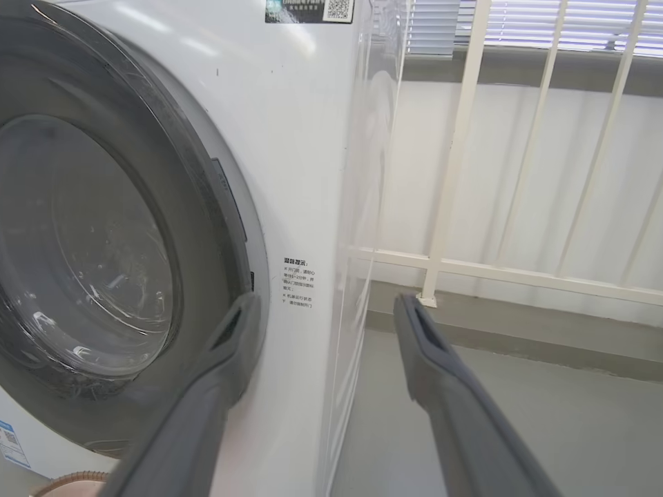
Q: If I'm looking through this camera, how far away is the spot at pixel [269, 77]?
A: about 0.28 m
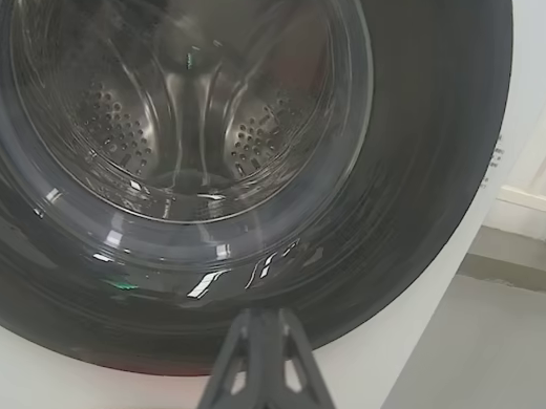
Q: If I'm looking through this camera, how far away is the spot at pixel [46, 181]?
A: about 0.46 m
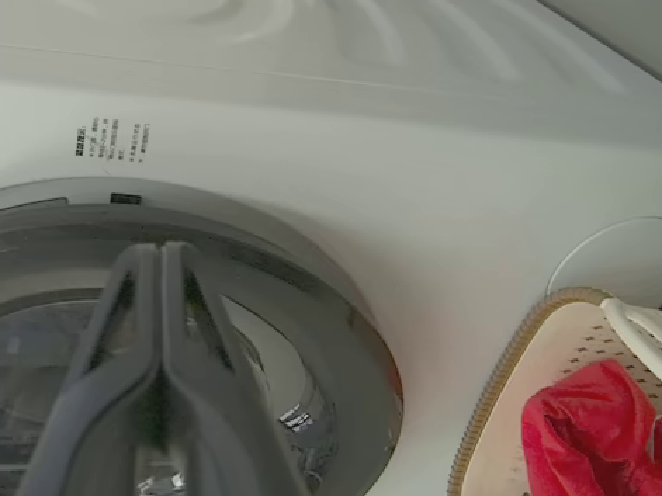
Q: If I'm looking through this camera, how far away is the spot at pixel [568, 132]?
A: about 0.53 m
